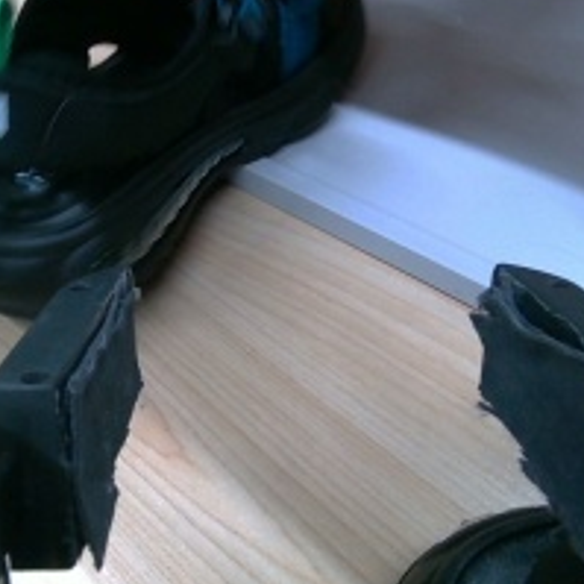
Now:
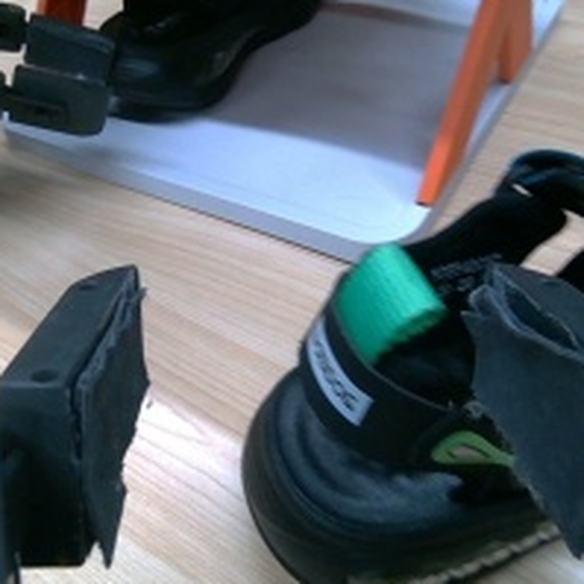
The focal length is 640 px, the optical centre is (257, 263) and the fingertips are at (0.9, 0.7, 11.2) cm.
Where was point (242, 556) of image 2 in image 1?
out of view
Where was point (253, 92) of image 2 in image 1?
[408, 73]
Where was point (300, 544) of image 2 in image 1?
out of view
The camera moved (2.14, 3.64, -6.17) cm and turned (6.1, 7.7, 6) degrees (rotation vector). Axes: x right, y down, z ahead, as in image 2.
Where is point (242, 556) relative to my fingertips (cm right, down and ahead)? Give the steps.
Same point in image 1: out of view, so can't triangulate
Depth ≈ 18.5 cm
Right of the camera = (x − centre x) × depth / focal length = (242 − 257) × 18.5 / 640 = -0.4 cm
Down from the camera = (y − centre y) × depth / focal length = (556 − 263) × 18.5 / 640 = 8.5 cm
Offset = (right, down, depth) − fingertips = (-0.4, 8.5, 18.5) − (0.9, 0.7, 11.2) = (-1.3, 7.8, 7.3) cm
Between the fingers? no
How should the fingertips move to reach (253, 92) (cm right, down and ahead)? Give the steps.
Same point in image 1: (408, 73)
Lens distortion: small
Corrected for the turn = (408, 73) rotated by (-6.1, -7.7, -6) degrees = (301, 139)
Shift in x = 301 − 253 = 48 px
Pixels from centre = 301 − 257 = 44 px
Depth = (focal length × move right − pixels from centre × move ahead) / shift = (640 × 2.14 − 44 × (-6.17)) / 48 = (1369.6 − (-271.48)) / 48 = 1641.08 / 48 = 34.2 cm
Right of the camera = (x − centre x) × depth / focal length = (253 − 257) × 34.2 / 640 = -0.2 cm
Down from the camera = (y − centre y) × depth / focal length = (92 − 263) × 34.2 / 640 = -9.1 cm
Offset = (right, down, depth) − fingertips = (-0.2, -9.1, 34.2) − (0.9, 0.7, 11.2) = (-1.1, -9.8, 23.0) cm
Between the fingers? no
